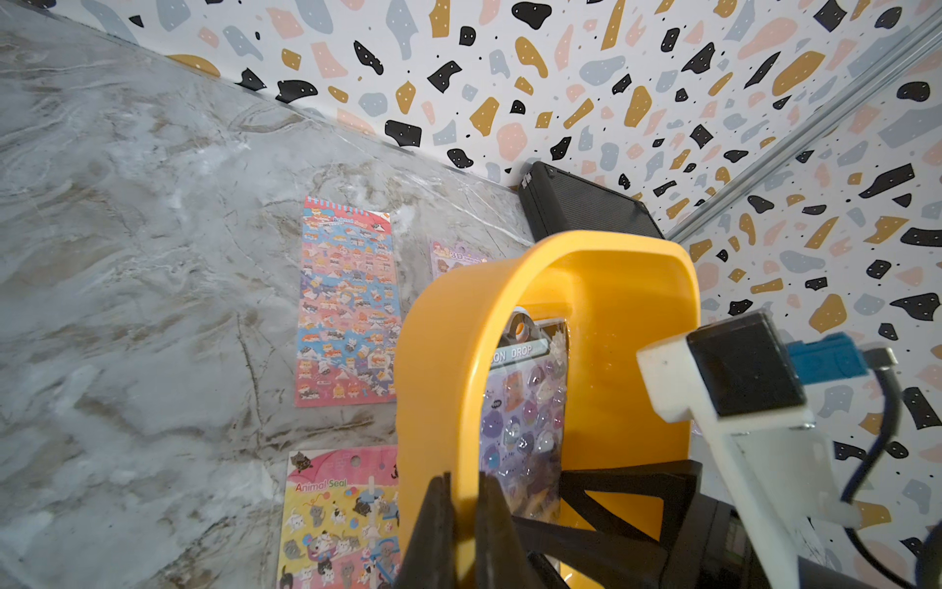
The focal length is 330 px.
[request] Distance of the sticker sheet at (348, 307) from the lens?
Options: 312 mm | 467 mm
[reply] 312 mm
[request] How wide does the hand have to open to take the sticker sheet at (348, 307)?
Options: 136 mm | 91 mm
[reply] 91 mm
